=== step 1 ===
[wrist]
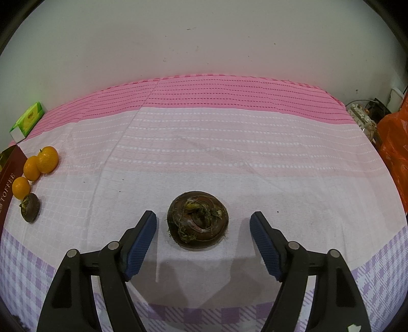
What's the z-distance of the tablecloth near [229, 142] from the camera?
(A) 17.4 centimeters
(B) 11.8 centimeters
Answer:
(A) 17.4 centimeters
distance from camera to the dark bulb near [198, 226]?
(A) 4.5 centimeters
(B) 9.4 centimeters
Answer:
(B) 9.4 centimeters
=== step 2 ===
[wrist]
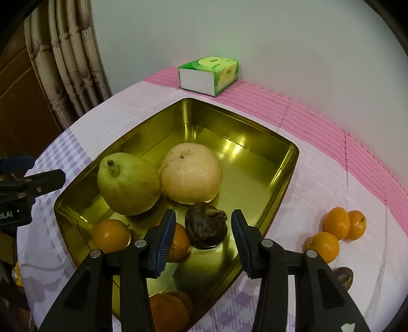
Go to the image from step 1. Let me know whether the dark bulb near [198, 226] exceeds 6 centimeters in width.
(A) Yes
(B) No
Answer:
(B) No
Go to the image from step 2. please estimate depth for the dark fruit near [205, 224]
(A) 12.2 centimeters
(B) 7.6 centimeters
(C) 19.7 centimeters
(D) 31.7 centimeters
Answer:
(A) 12.2 centimeters
